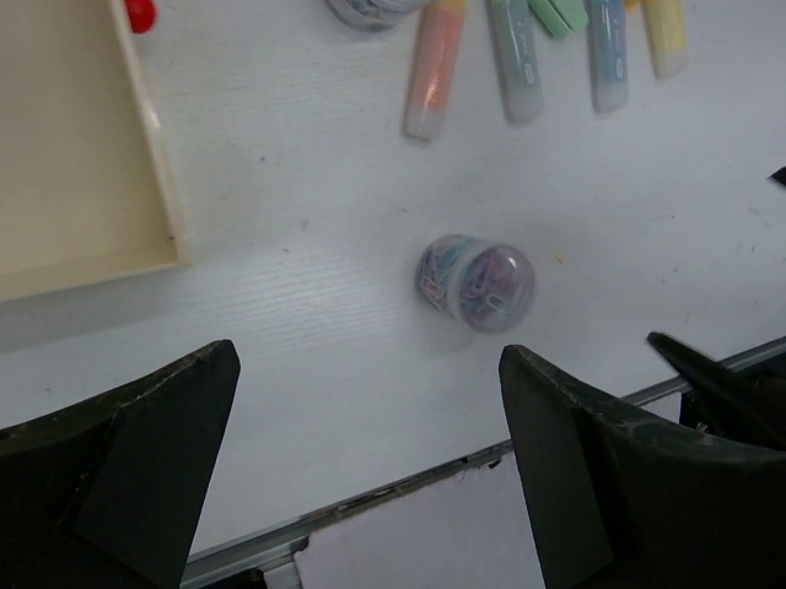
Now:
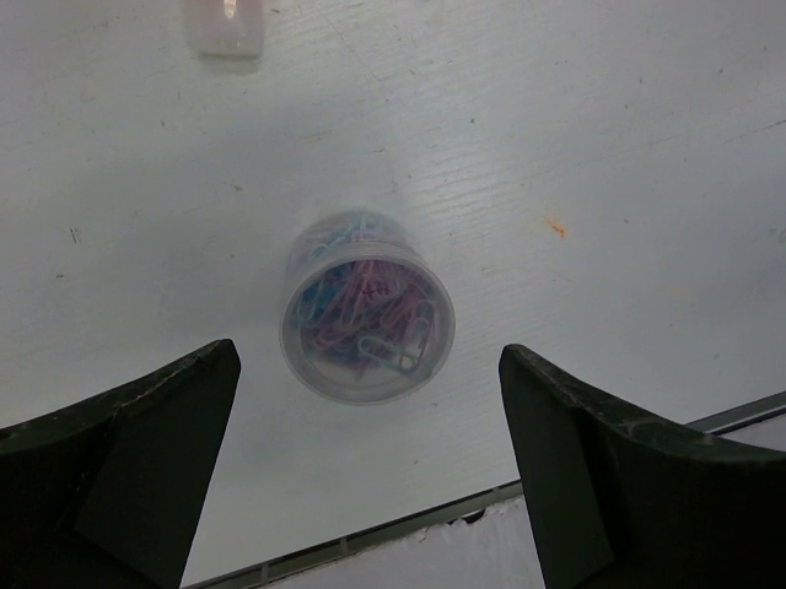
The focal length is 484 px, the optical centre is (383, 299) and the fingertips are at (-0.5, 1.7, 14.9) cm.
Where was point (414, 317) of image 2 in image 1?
[514, 285]
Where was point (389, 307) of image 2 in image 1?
[502, 279]
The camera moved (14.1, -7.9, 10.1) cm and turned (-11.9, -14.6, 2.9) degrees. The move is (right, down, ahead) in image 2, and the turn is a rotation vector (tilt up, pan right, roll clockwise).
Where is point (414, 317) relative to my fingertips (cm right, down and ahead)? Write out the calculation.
In image 1: (514, 285)
Lens distortion: small
Corrected for the turn = (514, 285) rotated by (11.9, 14.6, -2.9) degrees = (663, 163)
Disparity in x = 663 − 414 = 249 px
Pixels from centre = 663 − 383 = 280 px
Depth = (focal length × move right − pixels from centre × move ahead) / disparity = (484 × 14.1 − 280 × 10.1) / 249 = (6824.4 − 2828) / 249 = 3996.4 / 249 = 16.0 cm
Right of the camera = (x − centre x) × depth / focal length = (414 − 383) × 16.0 / 484 = 1.0 cm
Down from the camera = (y − centre y) × depth / focal length = (317 − 299) × 16.0 / 484 = 0.6 cm
Offset = (right, down, depth) − fingertips = (1.0, 0.6, 16.0) − (-0.5, 1.7, 14.9) = (1.5, -1.1, 1.1) cm
If I closed now, would that point be between the fingertips? no
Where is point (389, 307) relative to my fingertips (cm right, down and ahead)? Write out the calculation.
In image 1: (502, 279)
Lens distortion: small
Corrected for the turn = (502, 279) rotated by (11.9, 14.6, -2.9) degrees = (648, 157)
Disparity in x = 648 − 389 = 259 px
Pixels from centre = 648 − 383 = 265 px
Depth = (focal length × move right − pixels from centre × move ahead) / disparity = (484 × 14.1 − 265 × 10.1) / 259 = (6824.4 − 2676.5) / 259 = 4147.9 / 259 = 16.0 cm
Right of the camera = (x − centre x) × depth / focal length = (389 − 383) × 16.0 / 484 = 0.2 cm
Down from the camera = (y − centre y) × depth / focal length = (307 − 299) × 16.0 / 484 = 0.3 cm
Offset = (right, down, depth) − fingertips = (0.2, 0.3, 16.0) − (-0.5, 1.7, 14.9) = (0.7, -1.4, 1.1) cm
If I closed now, would that point be between the fingertips? no
